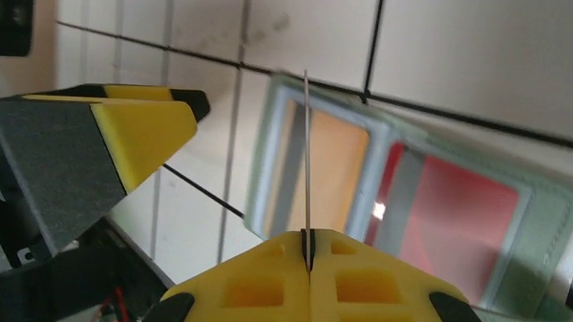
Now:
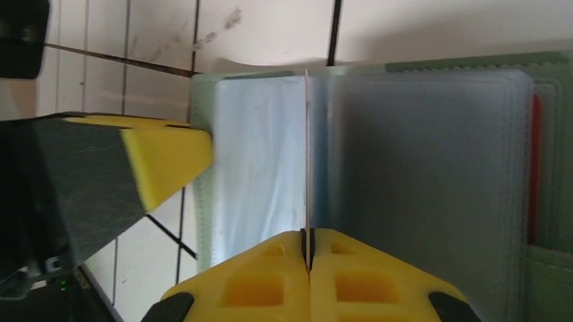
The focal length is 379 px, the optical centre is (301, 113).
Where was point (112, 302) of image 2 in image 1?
[151, 258]
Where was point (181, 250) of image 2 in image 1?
[226, 210]
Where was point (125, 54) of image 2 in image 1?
[167, 42]
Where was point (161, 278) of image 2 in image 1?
[204, 238]
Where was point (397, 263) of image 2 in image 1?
on the gripper
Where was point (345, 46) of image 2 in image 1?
[381, 56]
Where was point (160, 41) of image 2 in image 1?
[206, 35]
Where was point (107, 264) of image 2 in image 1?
[144, 225]
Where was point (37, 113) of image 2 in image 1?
[56, 89]
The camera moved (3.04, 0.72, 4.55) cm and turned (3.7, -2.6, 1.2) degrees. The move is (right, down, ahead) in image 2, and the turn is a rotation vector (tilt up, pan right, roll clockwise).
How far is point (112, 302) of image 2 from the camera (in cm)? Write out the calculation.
Match in image 1: (151, 258)
Lens distortion: small
Without the rotation = (151, 258) rotated by (-3.7, 2.6, -1.2) degrees = (170, 287)
Disparity in x = 170 - 112 = 58 px
Pixels from centre = 170 - 301 = -131 px
Depth = (focal length × move right - pixels from centre × move ahead) / disparity = (379 × 3.04 - (-131) × 4.55) / 58 = (1152.16 - (-596.05)) / 58 = 1748.21 / 58 = 30.1 cm
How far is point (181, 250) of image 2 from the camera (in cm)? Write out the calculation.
Match in image 1: (226, 210)
Lens distortion: small
Without the rotation = (226, 210) rotated by (-3.7, 2.6, -1.2) degrees = (245, 237)
Disparity in x = 245 - 181 = 64 px
Pixels from centre = 245 - 301 = -56 px
Depth = (focal length × move right - pixels from centre × move ahead) / disparity = (379 × 3.04 - (-56) × 4.55) / 64 = (1152.16 - (-254.8)) / 64 = 1406.96 / 64 = 22.0 cm
